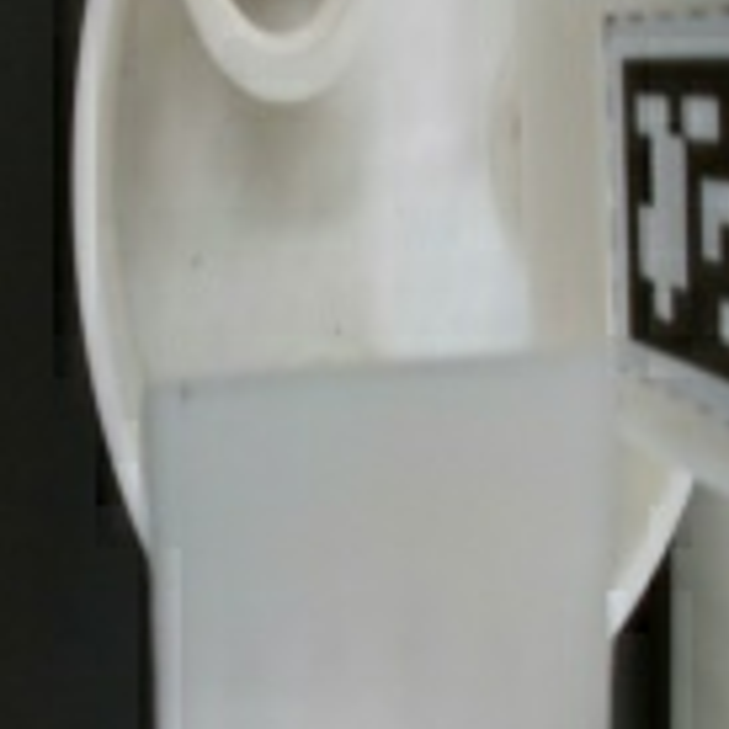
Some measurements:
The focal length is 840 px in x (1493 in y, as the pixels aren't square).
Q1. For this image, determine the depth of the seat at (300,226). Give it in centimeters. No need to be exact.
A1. Approximately 15 centimeters

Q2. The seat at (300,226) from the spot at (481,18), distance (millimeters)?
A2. Approximately 39 millimeters

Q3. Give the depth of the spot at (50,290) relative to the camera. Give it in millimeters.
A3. Approximately 148 millimeters

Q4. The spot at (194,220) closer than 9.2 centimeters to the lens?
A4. No

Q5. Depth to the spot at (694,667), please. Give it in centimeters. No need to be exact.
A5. Approximately 17 centimeters

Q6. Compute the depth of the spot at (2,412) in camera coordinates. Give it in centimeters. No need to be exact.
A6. Approximately 15 centimeters

